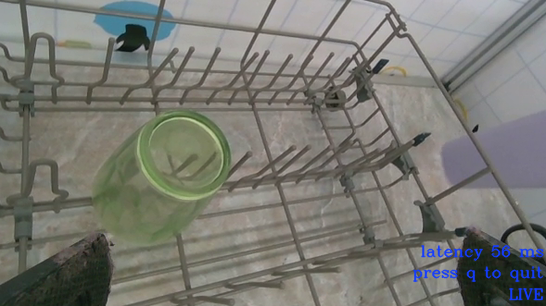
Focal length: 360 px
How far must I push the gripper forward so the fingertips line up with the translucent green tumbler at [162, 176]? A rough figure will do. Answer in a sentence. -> Along the gripper's pointing direction, the translucent green tumbler at [162, 176] lies ahead of the fingertips by 112 millimeters.
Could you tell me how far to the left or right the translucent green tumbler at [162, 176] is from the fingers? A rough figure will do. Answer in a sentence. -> Measured sideways from the fingers, the position of the translucent green tumbler at [162, 176] is 74 millimeters left.
